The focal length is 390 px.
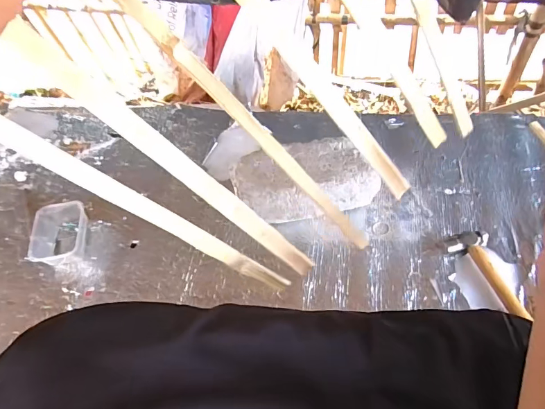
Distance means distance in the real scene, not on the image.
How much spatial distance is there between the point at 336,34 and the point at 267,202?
3.379ft

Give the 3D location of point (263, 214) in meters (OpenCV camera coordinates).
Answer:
(-0.013, 0.016, 0.660)

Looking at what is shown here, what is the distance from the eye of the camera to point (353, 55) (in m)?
1.473

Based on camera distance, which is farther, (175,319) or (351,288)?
(351,288)

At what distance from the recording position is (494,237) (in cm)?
64.2

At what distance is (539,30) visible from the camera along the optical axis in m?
1.116

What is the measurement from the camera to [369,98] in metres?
1.485

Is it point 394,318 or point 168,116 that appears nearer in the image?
point 394,318

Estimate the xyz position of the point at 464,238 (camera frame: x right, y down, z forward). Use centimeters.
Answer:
(32.0, 5.6, 63.5)

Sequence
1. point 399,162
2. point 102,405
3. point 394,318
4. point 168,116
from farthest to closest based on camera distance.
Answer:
1. point 168,116
2. point 399,162
3. point 394,318
4. point 102,405

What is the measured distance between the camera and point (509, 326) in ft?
1.285

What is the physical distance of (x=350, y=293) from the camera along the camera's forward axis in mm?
643

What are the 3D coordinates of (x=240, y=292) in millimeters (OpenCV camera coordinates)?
(-51, 146, 665)

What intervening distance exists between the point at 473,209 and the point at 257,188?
1.259 ft

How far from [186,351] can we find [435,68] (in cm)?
133.4

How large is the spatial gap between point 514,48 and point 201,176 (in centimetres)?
121.5

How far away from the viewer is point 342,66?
1.508 meters

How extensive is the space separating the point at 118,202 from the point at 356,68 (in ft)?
4.286

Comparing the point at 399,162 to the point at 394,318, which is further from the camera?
the point at 399,162

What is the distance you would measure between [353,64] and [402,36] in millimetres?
215

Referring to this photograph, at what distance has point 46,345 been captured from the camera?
418mm

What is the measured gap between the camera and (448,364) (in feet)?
1.267

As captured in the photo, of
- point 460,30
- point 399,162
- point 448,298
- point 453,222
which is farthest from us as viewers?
point 460,30
